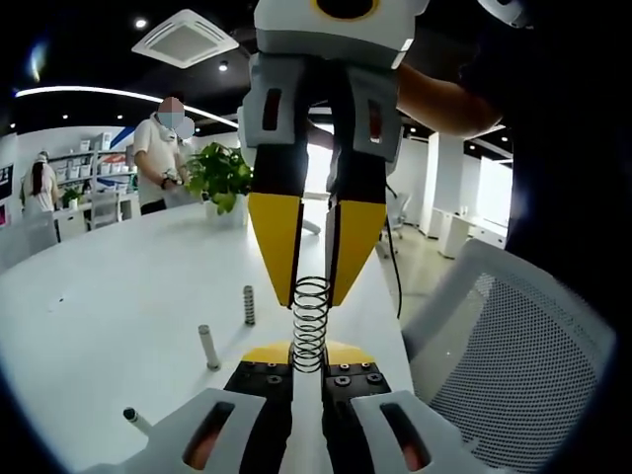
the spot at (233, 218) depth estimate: 72.1 cm
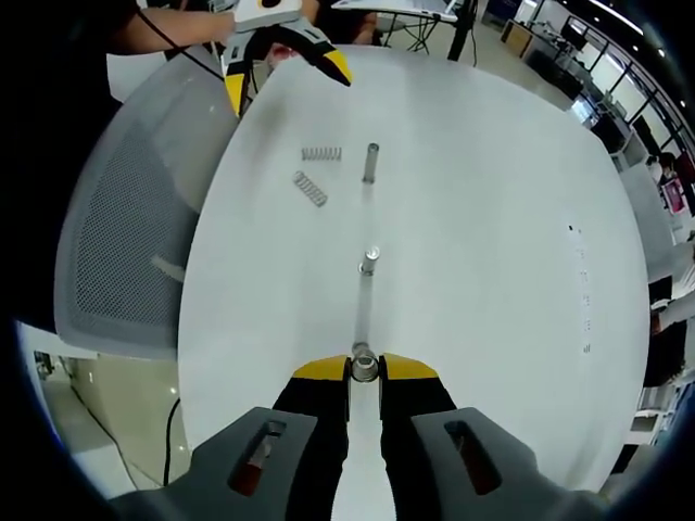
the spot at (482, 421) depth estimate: 4.6 cm
